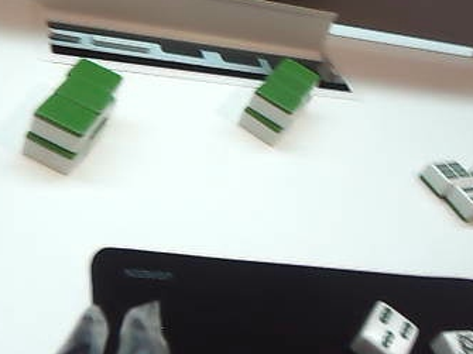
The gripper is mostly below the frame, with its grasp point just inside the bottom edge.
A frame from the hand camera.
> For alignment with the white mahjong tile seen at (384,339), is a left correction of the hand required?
nope
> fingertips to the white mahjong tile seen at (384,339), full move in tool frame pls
right by 0.156 metres, then down by 0.296 metres, then forward by 0.248 metres
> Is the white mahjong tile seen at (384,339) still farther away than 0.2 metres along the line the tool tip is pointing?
yep
